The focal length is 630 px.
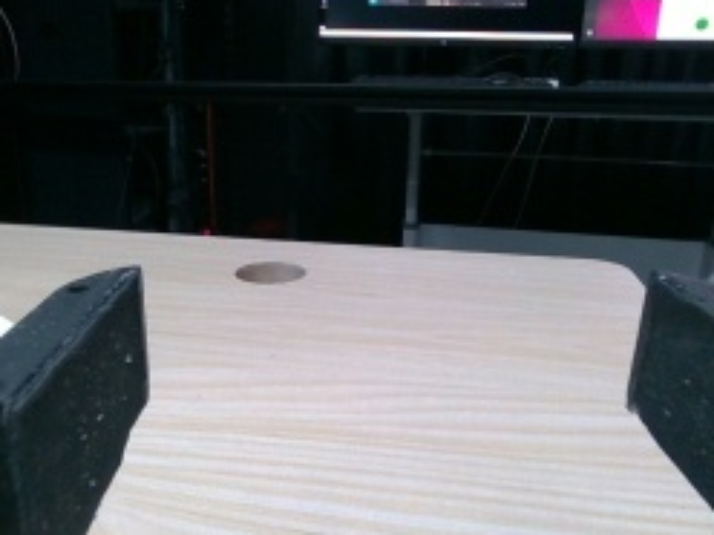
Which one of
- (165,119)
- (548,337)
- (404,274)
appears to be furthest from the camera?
(165,119)

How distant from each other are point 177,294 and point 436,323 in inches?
6.40

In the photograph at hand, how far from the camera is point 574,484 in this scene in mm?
221

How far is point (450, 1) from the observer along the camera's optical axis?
150.3 centimetres

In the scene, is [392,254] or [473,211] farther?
[473,211]

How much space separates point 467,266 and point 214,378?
232 millimetres

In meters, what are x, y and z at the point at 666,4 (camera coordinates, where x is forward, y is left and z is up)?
(1.457, -0.713, 0.609)

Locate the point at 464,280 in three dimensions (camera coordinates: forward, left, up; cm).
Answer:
(43.2, -7.3, -0.9)

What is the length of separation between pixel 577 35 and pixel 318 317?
1403 mm

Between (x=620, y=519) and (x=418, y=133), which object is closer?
(x=620, y=519)

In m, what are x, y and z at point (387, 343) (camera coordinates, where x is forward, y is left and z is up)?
(0.330, -0.015, -0.040)

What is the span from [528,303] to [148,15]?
1528mm

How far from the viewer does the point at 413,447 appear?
9.44 inches

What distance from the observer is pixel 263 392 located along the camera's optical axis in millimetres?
276

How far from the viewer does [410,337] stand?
0.336m

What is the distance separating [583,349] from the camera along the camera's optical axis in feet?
1.074

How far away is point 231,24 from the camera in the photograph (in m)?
1.982

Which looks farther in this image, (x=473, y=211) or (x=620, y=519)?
(x=473, y=211)

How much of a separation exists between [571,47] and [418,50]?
0.459m

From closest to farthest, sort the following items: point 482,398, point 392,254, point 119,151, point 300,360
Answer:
point 482,398, point 300,360, point 392,254, point 119,151

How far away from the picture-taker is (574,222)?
77.92 inches

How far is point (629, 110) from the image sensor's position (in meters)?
1.042

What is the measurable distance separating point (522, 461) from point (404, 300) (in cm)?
16.9
